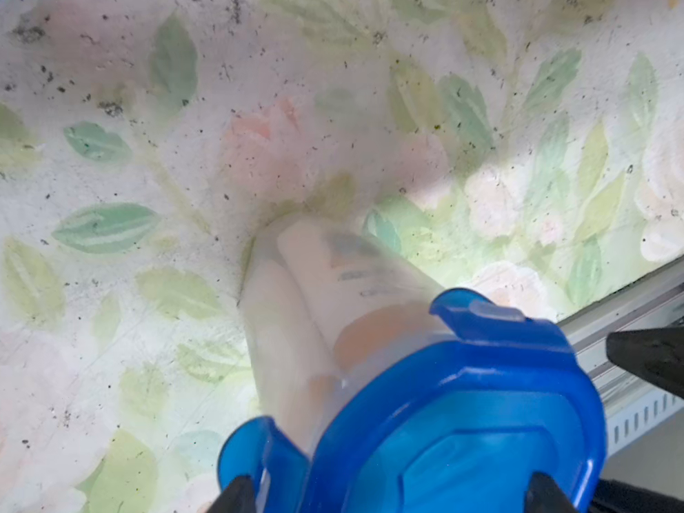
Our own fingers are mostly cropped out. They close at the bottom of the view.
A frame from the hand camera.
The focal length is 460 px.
Report the distance the lid at (436, 484) lies ahead of the fingertips along the gripper's heading.
Answer:
10mm
does the gripper's pointing line pass within 29mm of the lid at (436, 484)
Answer:
yes
